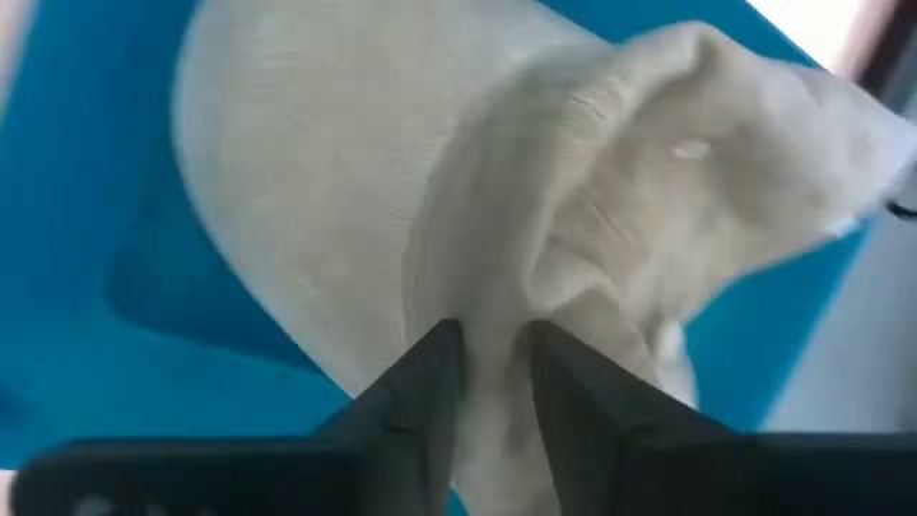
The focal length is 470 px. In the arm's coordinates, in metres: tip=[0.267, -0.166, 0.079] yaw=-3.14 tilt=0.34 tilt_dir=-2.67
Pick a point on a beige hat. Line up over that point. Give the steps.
Beige hat: at (495, 323)
Going straight down, the gripper lands at: (502, 339)
Offset right in the picture: about -0.004 m
Offset up in the picture: about 0.006 m
Picture right, in the arm's axes = (cos(yaw), sin(yaw)) = (cos(-3.14), sin(-3.14)) = (-1.000, -0.002)
Picture up, in the arm's axes = (-sin(yaw), cos(yaw)) = (0.002, -1.000)
Move = offset right * picture right + offset up * picture up = -0.004 * (-1.000, -0.002) + 0.006 * (0.002, -1.000) = (0.004, -0.006) m
Goal = tip + move = (0.267, -0.166) + (0.004, -0.006) = (0.271, -0.172) m
Distance to move = sqrt(0.004^2 + (-0.006)^2) = 0.007 m
Already lined up (within 0.02 m)? 0.007 < 0.02, so yes
